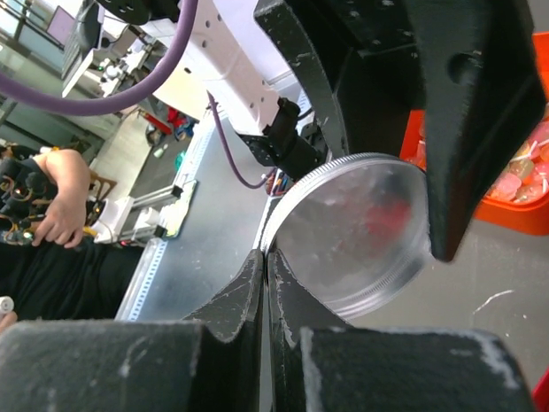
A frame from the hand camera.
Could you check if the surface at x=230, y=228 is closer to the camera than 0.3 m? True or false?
false
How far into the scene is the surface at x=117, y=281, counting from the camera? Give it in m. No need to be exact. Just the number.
1.05
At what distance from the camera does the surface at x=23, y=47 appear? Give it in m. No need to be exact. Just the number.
4.16
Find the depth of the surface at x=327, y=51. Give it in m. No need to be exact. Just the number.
0.14
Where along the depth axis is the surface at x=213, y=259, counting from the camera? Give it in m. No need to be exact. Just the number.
0.68
